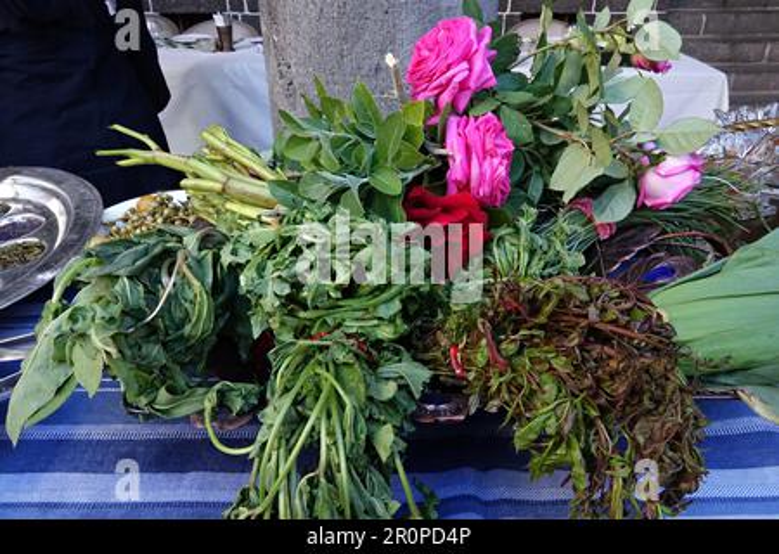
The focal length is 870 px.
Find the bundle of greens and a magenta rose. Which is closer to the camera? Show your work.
Bundle of greens: at (326, 367), depth: about 78.1 cm
Magenta rose: at (452, 64), depth: about 87.4 cm
Compare the depths: 78.1 < 87.4
Closer to the camera: bundle of greens
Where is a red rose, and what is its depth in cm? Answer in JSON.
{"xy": [447, 217], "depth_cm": 85.4}
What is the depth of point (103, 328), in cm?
77.1
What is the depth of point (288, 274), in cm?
80.8
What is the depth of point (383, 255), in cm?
79.7
